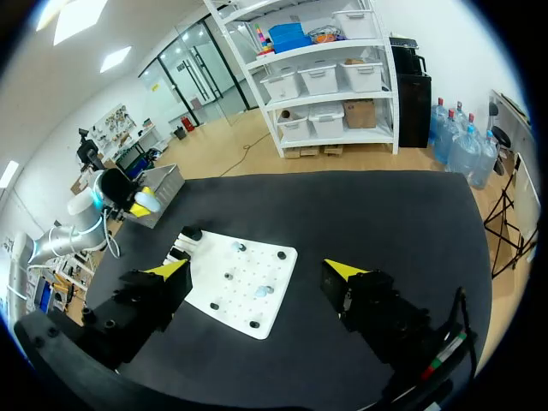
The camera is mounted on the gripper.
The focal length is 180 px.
Checking pixel 259,119 against pixel 174,288, the farther from the camera turns out to be pixel 259,119.
Checking pixel 201,76 against pixel 293,296, the farther from the camera turns out to be pixel 201,76.
Checking pixel 219,330 against pixel 226,82, the farther from the camera turns out to be pixel 226,82.
A string stretched from pixel 259,119 to pixel 226,82 would measure 1.22 m.
The scene depth at pixel 364,115 is 1.27 m.
